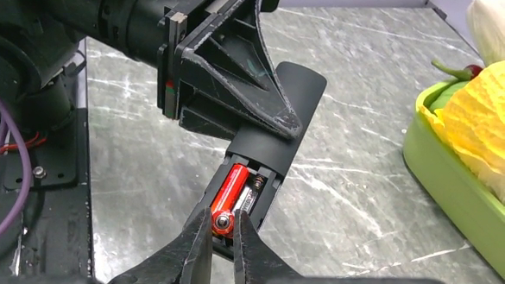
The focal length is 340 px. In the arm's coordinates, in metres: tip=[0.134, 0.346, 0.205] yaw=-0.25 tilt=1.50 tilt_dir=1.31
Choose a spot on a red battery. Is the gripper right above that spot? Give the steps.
Red battery: pixel (230, 198)
Spot straight below the gripper: (221, 225)
Offset right in the picture ~ 0.004 m
Offset up in the picture ~ 0.024 m
Picture right, in the arm's axes = (cos(yaw), sin(yaw)) = (cos(-0.25), sin(-0.25)) = (0.969, -0.247)
Picture up, in the arm's axes = (-sin(yaw), cos(yaw)) = (0.247, 0.969)
Move = offset right * picture right + offset up * picture up = 0.004 * (0.969, -0.247) + 0.024 * (0.247, 0.969) = (0.010, 0.022) m
New position = tip + move = (0.134, 0.346) + (0.010, 0.022) = (0.144, 0.368) m
Length of the move = sqrt(0.010**2 + 0.022**2) = 0.024 m
Lined up (within 0.02 m)? 0.024 >= 0.02, so no
